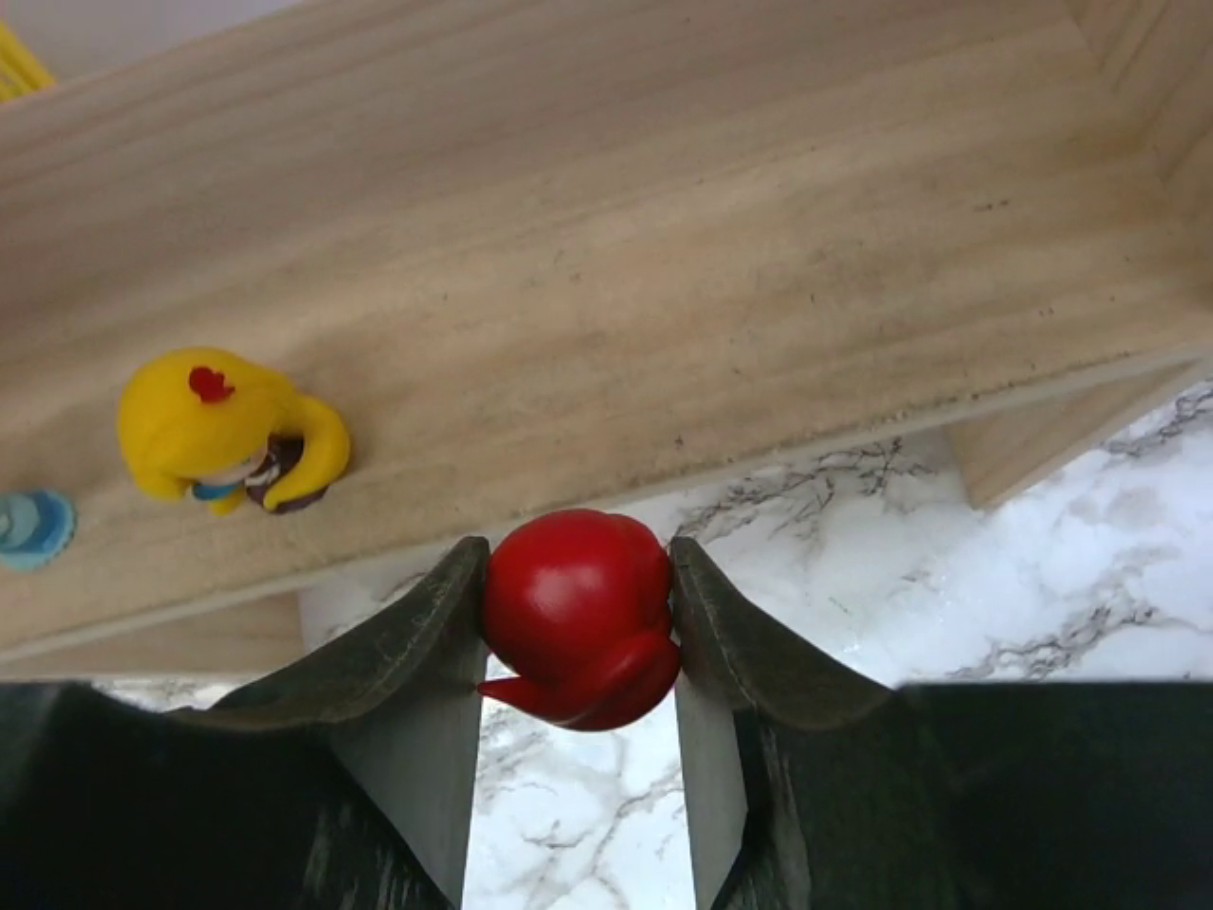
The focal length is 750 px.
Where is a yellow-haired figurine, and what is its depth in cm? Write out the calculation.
Pixel: (217, 427)
Edges: (119, 405), (346, 466)
Size in the image = √((346 − 119)² + (466 − 405)²) = 235 px
Physical size ≈ 5.3 cm
Depth = focal length × physical size / size in the image = 750 × 5.3 / 235 = 16.9 cm
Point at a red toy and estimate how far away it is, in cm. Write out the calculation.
Pixel: (579, 620)
Edges: (578, 728), (584, 510)
Size in the image = √((584 − 578)² + (728 − 510)²) = 218 px
Physical size ≈ 3.5 cm
Depth = focal length × physical size / size in the image = 750 × 3.5 / 218 = 12.0 cm
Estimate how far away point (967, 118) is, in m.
0.204
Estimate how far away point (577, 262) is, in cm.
21.2
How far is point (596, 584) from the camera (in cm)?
11.7
